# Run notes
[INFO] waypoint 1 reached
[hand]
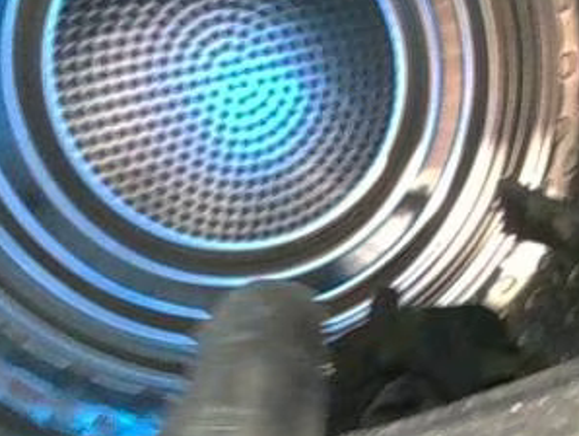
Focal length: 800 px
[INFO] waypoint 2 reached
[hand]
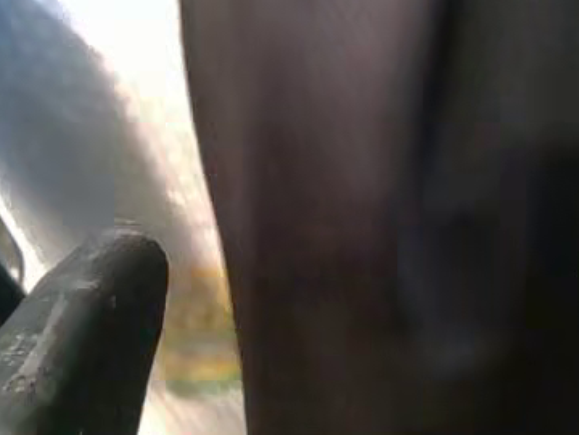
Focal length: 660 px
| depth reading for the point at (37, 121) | 10.3 inches |
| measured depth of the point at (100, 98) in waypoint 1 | 28.9 inches |
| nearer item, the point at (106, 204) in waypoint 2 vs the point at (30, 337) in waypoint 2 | the point at (30, 337) in waypoint 2 |
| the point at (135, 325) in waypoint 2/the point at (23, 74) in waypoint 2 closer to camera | the point at (135, 325) in waypoint 2 |
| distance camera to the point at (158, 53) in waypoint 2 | 9.7 inches |
